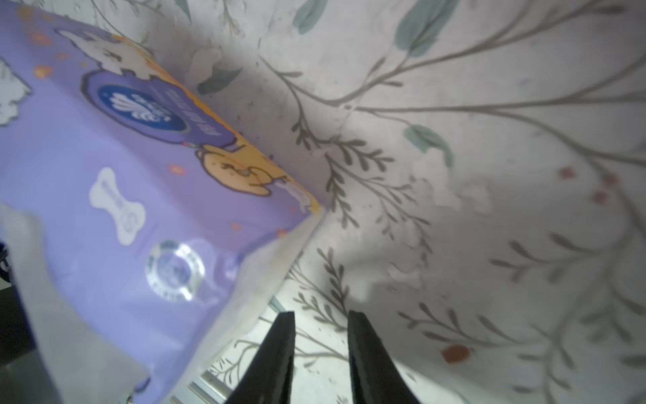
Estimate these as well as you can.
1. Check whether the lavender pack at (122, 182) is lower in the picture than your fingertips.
no
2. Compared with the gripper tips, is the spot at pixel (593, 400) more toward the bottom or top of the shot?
bottom
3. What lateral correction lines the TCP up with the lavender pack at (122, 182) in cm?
5 cm to the left
